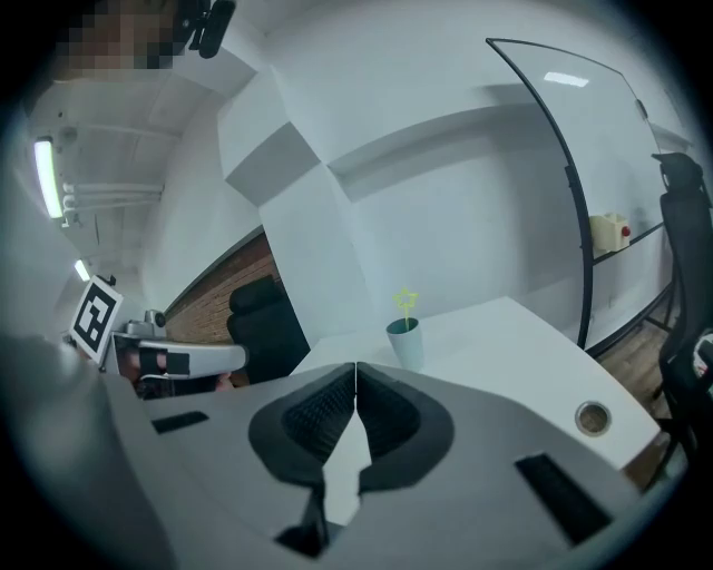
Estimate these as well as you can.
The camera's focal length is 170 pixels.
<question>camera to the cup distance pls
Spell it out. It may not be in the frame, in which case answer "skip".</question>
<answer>Thirty-four centimetres</answer>
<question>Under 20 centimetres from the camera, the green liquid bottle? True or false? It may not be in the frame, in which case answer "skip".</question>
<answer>skip</answer>
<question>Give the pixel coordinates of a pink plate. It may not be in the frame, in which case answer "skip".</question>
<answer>skip</answer>
